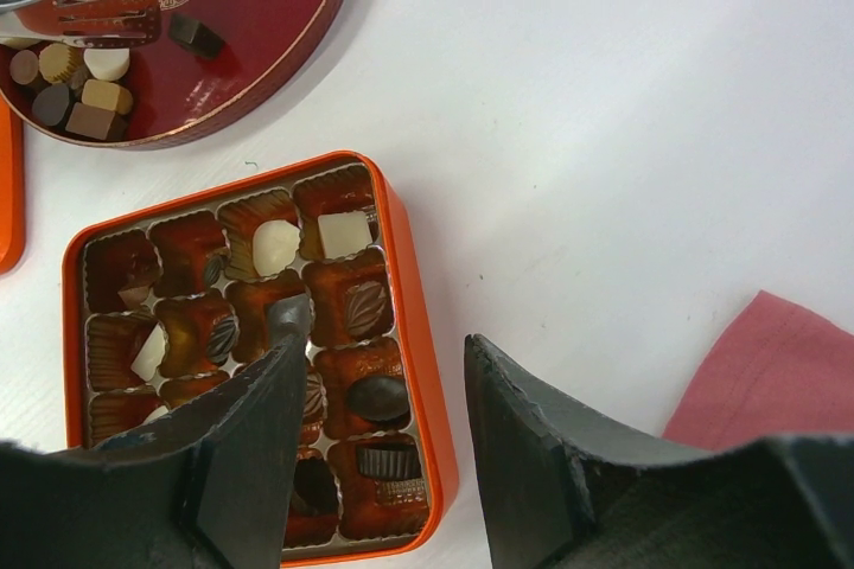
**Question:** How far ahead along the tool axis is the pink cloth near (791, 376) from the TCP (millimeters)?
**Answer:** 32

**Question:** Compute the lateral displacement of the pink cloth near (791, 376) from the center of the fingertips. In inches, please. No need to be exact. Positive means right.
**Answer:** 7

